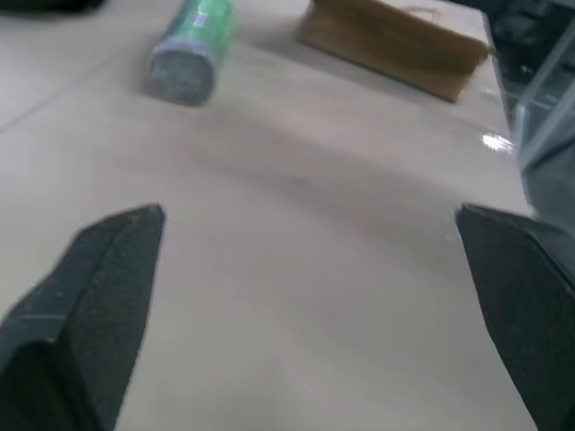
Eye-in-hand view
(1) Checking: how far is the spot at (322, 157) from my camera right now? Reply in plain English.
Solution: I'd say 0.271 m.
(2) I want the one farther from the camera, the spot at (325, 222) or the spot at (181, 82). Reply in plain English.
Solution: That would be the spot at (181, 82).
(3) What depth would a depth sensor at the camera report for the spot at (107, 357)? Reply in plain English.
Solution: I'd say 0.066 m.
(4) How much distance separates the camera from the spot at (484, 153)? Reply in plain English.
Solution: 0.322 m, roughly.
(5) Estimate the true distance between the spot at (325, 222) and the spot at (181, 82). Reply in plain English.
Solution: About 0.134 m apart.
